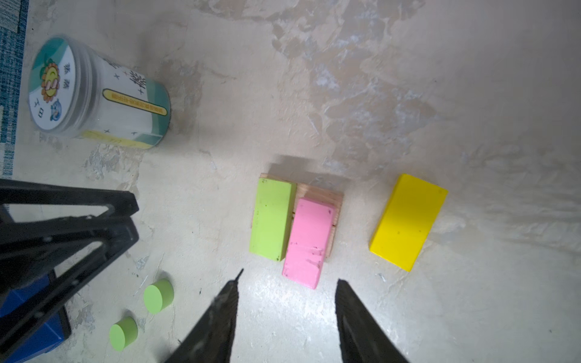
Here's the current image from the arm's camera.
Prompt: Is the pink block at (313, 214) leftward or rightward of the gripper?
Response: right

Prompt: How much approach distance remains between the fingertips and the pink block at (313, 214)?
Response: approx. 0.066 metres

